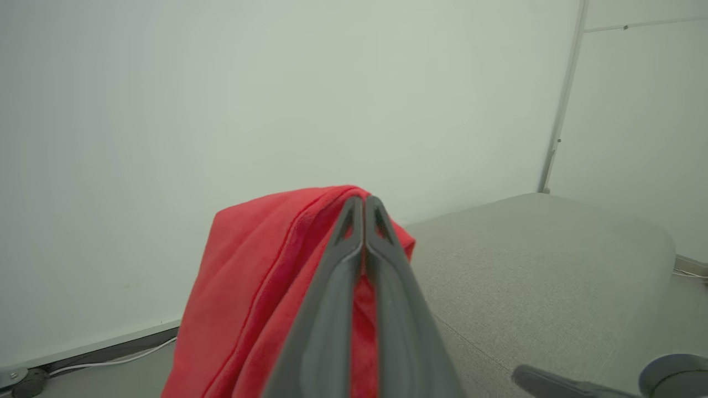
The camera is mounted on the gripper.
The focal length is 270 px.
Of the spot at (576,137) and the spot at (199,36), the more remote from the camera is the spot at (576,137).
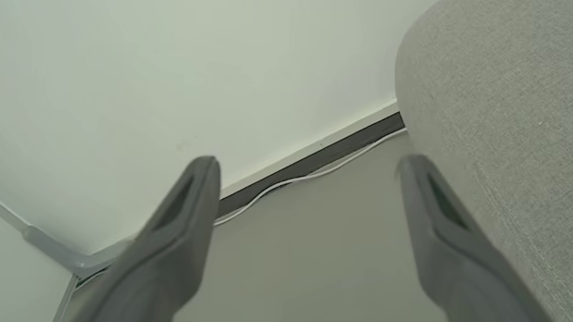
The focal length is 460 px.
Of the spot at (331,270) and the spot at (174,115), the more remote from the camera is the spot at (174,115).
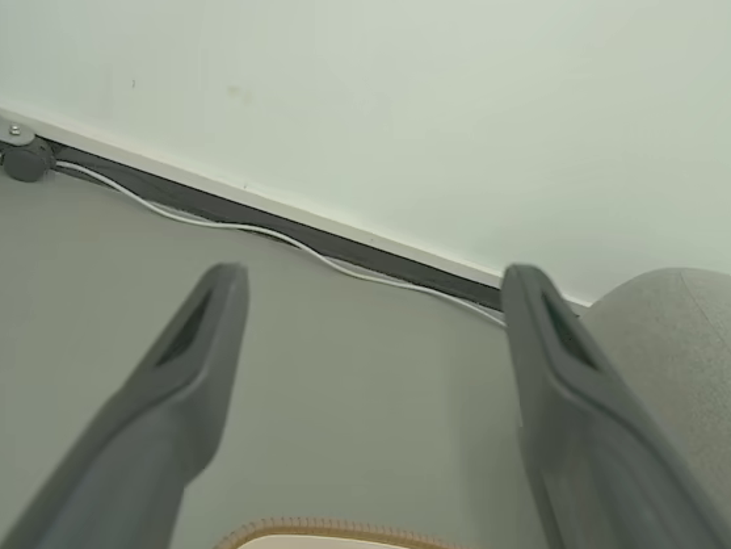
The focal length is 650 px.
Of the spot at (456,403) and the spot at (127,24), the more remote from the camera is the spot at (456,403).
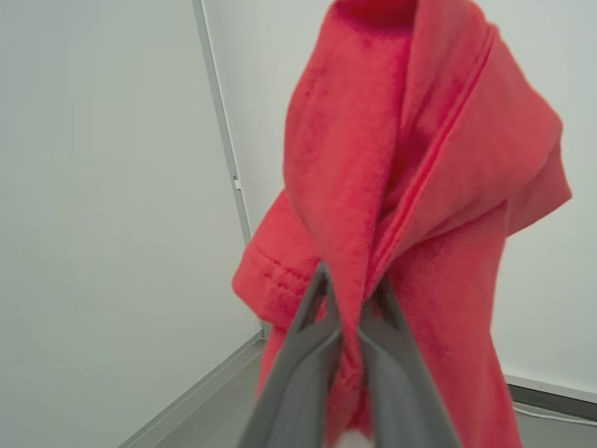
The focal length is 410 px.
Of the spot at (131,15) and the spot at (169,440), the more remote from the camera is the spot at (169,440).
